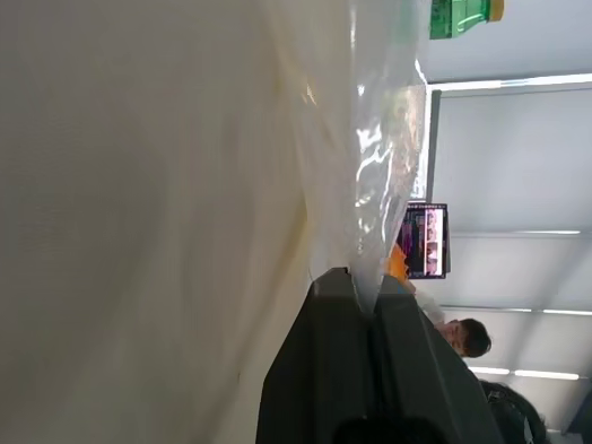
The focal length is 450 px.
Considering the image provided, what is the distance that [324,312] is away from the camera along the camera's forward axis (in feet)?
0.239

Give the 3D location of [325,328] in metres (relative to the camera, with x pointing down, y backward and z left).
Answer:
(0.017, -0.070, -0.005)

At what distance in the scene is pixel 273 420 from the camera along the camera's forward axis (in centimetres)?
6.1

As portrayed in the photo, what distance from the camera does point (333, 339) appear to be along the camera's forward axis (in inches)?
2.66

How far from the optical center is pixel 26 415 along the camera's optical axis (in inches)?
3.24

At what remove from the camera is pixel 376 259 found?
8.2cm

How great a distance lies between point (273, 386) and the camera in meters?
0.065

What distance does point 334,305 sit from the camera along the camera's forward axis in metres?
0.074

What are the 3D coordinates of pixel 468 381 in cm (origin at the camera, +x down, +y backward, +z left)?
(2.3, -6.3, -2.5)

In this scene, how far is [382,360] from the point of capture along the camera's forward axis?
2.54 inches

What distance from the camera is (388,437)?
60mm
